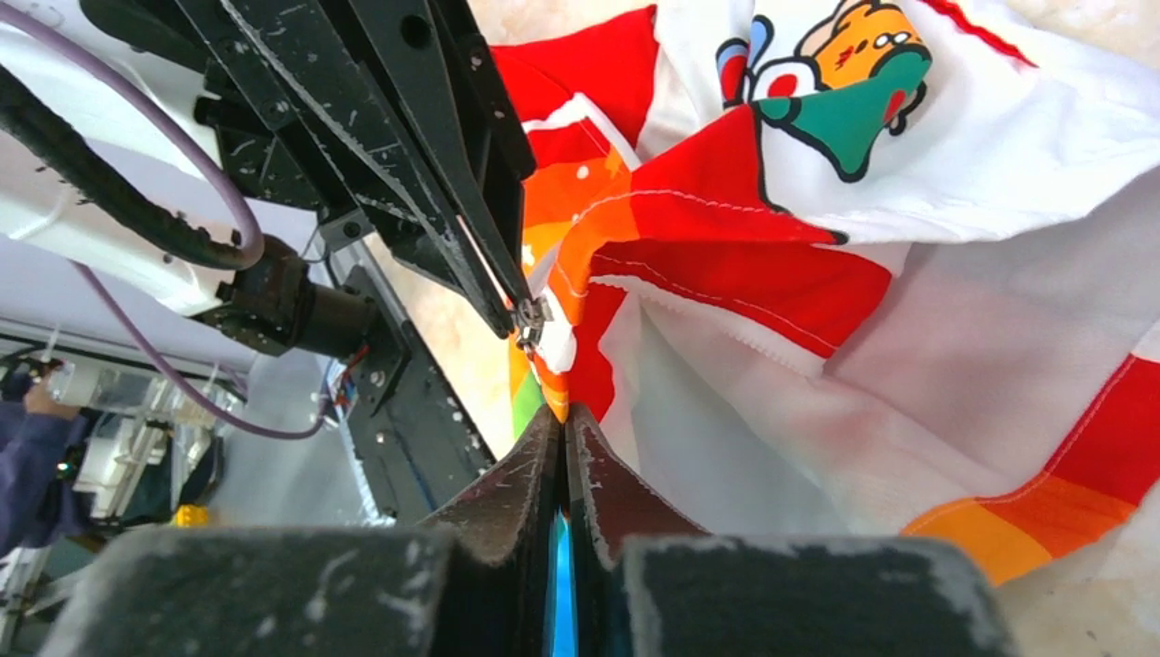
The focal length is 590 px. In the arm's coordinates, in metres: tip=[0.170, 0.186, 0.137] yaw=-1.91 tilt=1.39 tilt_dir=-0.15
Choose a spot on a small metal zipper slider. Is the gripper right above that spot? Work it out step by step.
Small metal zipper slider: pixel (531, 318)
Going straight down, the gripper lands at: (800, 485)
Gap right in the image ≈ 0.002 m
Gap up in the image ≈ 0.022 m
Image right, in the arm's axes = (cos(yaw), sin(yaw)) = (cos(-1.91), sin(-1.91)) = (-0.333, -0.943)
Image up, in the arm's axes = (-sin(yaw), cos(yaw)) = (0.943, -0.333)
Move = gap right × image right + gap up × image up = 0.002 × (-0.333, -0.943) + 0.022 × (0.943, -0.333) = (0.020, -0.009) m
Target = tip + move = (0.170, 0.186) + (0.020, -0.009) = (0.190, 0.177) m
Distance to move = √(0.020² + (-0.009)²) = 0.022 m
Lined up (within 0.02 m)? 0.022 ≥ 0.02, so no
